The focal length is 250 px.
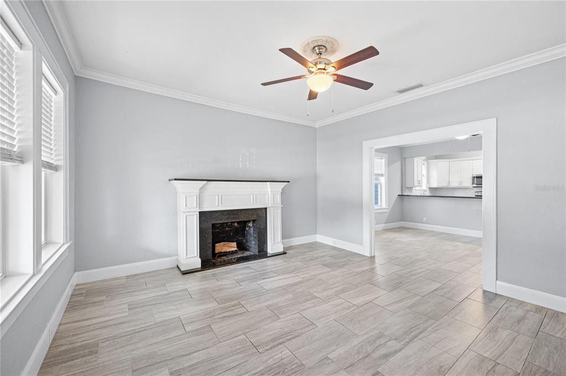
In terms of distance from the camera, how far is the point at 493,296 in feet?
9.55

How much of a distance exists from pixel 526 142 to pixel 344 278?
2.64 metres

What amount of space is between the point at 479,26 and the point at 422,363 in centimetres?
287

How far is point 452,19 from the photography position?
2.17 m

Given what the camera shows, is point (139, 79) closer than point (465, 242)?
Yes

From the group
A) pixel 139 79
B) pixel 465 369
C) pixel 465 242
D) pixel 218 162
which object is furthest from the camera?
pixel 465 242

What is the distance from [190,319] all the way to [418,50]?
3.58m

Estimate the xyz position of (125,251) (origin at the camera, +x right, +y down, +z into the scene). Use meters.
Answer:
(-2.19, 0.89, 3.47)

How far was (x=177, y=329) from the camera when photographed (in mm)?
2242

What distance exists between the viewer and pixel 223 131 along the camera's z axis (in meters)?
4.36

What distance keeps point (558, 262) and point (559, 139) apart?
1.28 metres

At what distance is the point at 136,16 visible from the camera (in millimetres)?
2154

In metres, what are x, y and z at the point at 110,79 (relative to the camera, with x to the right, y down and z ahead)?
(-2.29, -1.44, 3.32)

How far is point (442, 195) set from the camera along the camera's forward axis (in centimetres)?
719

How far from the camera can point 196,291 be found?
3.01 m

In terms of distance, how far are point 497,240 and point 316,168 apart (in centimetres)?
339

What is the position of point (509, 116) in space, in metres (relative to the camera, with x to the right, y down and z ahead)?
(2.62, -0.82, 2.90)

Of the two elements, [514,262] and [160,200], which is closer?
[514,262]

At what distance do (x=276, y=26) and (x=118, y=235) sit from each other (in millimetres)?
3256

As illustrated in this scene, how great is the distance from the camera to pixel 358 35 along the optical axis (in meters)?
2.39

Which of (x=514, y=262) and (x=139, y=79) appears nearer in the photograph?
(x=514, y=262)

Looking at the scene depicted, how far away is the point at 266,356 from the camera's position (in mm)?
1894

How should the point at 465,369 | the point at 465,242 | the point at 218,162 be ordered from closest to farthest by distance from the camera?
the point at 465,369 < the point at 218,162 < the point at 465,242
